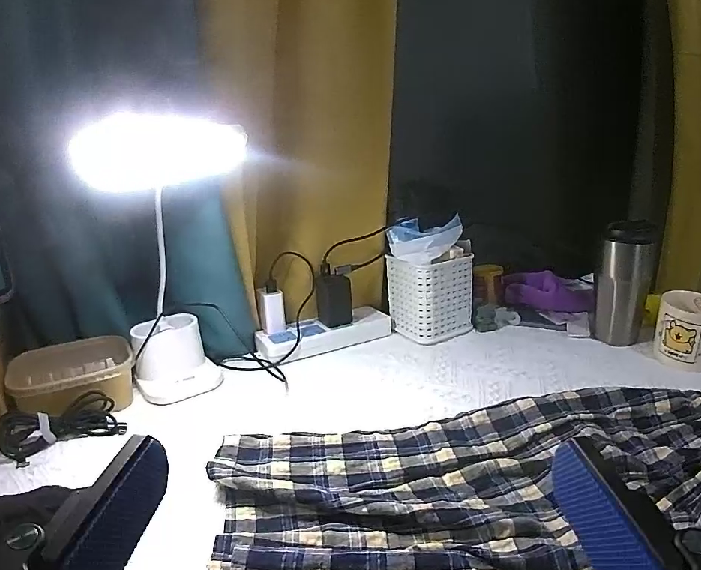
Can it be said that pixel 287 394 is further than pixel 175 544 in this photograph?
Yes

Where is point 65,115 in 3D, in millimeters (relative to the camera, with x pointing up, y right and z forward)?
(197, -326, 425)

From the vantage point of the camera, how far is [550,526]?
0.931 feet

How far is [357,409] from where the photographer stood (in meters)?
0.48

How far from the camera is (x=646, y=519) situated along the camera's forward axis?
6.4 centimetres

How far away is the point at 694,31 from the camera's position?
23.68 inches

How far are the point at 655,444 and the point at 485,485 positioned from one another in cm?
16.9

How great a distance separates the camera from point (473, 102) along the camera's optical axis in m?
0.73

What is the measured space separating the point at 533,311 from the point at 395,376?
0.910 feet

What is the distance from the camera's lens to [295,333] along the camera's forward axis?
2.060 ft

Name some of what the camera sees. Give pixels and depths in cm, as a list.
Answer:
- desk lamp (155, 155): 38.9 cm

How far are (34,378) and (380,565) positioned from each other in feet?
1.41

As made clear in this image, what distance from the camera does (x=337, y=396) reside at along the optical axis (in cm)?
50.9

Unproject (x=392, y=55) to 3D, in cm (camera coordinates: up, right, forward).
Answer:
(29.8, 5.2, 54.0)

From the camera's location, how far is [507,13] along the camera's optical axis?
2.327 feet

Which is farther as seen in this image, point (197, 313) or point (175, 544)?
point (197, 313)

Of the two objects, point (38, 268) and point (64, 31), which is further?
point (38, 268)

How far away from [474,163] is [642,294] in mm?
364
